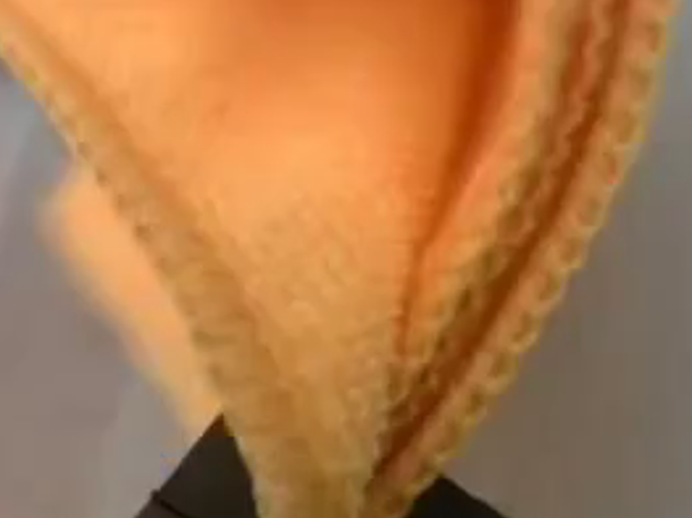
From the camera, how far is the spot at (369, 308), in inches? 3.0
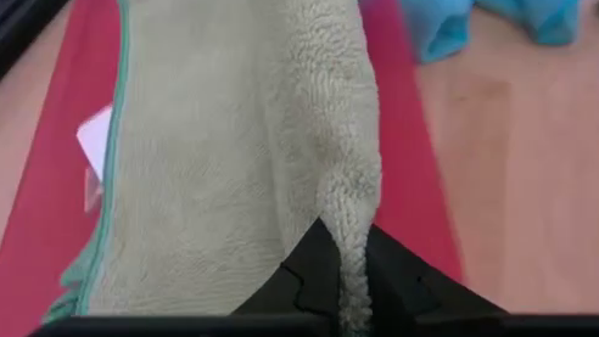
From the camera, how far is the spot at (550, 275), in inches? 9.0
